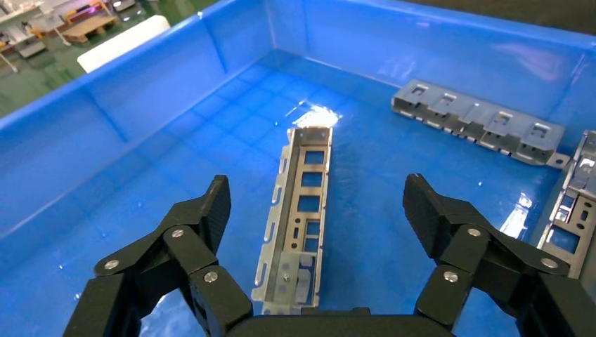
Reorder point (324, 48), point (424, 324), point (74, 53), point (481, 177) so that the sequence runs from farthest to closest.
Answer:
point (74, 53)
point (324, 48)
point (481, 177)
point (424, 324)

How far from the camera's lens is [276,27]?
33.6cm

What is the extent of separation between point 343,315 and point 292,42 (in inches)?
12.43

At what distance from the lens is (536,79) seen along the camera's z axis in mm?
201

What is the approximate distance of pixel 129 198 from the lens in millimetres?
243

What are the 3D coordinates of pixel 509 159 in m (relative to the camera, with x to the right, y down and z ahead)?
(0.146, -0.009, 0.209)

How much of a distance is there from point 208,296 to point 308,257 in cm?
10.3

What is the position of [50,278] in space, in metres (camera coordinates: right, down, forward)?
(-0.169, 0.073, 0.207)

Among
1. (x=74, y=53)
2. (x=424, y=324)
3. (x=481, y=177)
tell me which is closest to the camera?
(x=424, y=324)

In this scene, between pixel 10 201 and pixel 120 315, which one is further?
pixel 10 201

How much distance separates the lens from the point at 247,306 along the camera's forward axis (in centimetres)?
7.8

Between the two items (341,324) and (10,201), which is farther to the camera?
(10,201)

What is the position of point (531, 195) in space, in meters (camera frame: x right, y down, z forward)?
(0.147, 0.015, 0.191)

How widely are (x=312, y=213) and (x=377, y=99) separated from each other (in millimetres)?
132

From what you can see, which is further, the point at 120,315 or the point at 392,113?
the point at 392,113

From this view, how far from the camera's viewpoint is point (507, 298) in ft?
0.336

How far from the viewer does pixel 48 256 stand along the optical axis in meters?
0.218

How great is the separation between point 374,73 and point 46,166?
285 millimetres

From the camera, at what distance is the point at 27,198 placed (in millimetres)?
234

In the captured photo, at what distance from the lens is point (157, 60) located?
0.871ft

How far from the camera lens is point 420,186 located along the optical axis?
0.470ft

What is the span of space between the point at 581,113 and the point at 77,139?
0.364 metres

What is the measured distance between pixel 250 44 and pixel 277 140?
0.139 m
